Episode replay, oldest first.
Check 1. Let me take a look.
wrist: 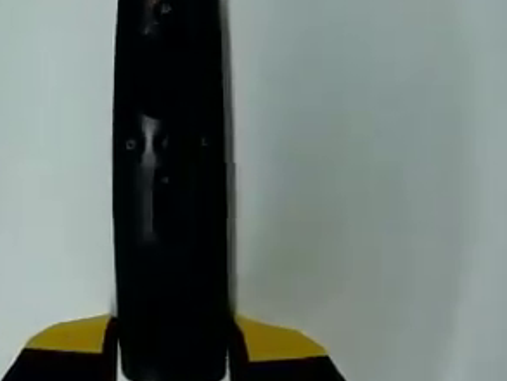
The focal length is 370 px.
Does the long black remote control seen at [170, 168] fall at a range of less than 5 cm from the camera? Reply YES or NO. NO
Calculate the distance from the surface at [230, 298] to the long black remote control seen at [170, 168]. It's about 5.4 cm.
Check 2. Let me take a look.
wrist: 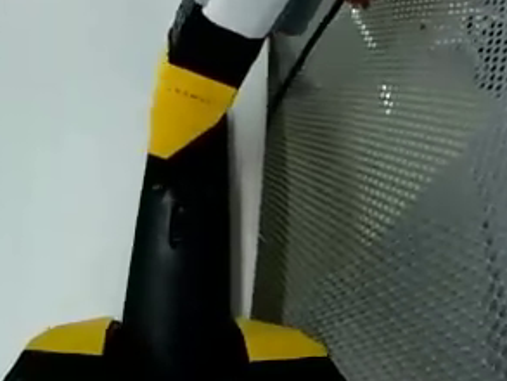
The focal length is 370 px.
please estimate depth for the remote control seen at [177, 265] It's about 12.1 cm away.
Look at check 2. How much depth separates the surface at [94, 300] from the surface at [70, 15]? Something like 12.3 cm.
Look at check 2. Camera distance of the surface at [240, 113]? That's 19.9 cm.
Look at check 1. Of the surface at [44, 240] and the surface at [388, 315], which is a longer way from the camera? The surface at [388, 315] is the more distant one.
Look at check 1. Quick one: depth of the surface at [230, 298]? Roughly 12.9 cm.
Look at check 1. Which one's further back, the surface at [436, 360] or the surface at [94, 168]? The surface at [436, 360].
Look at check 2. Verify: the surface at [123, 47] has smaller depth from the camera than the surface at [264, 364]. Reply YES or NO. NO
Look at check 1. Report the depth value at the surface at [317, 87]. Roughly 13.2 cm.
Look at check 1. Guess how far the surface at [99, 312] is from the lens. Maybe 12.1 cm.
